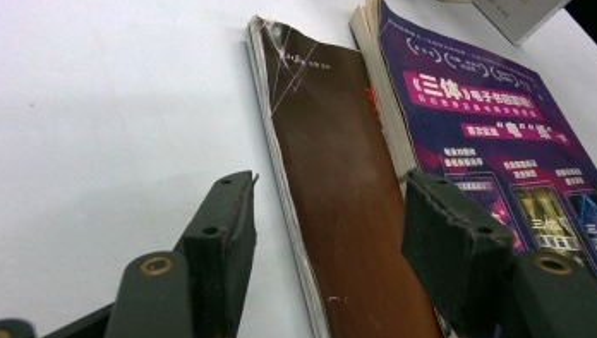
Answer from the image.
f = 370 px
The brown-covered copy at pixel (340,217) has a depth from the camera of 160 millimeters.
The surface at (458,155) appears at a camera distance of 195 millimeters.
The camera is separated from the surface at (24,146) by 127 millimeters.
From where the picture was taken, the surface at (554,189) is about 219 millimeters away.
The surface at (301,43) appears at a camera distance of 203 millimeters.
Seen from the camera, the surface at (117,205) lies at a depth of 129 millimeters.
